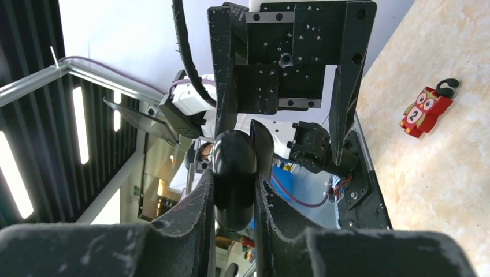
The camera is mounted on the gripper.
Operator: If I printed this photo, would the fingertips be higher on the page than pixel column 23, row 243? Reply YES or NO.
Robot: YES
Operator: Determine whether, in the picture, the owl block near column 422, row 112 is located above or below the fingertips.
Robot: above
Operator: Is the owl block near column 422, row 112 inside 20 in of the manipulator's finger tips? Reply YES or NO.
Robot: YES
